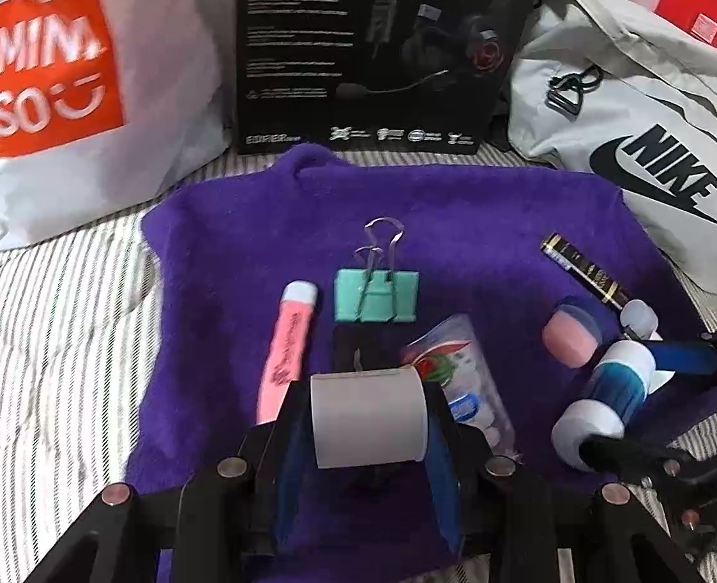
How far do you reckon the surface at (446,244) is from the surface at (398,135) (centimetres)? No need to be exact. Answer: 11 centimetres
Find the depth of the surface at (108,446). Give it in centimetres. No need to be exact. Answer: 15 centimetres
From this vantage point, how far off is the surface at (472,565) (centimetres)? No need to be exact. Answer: 14 centimetres
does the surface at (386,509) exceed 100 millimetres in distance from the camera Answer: Yep
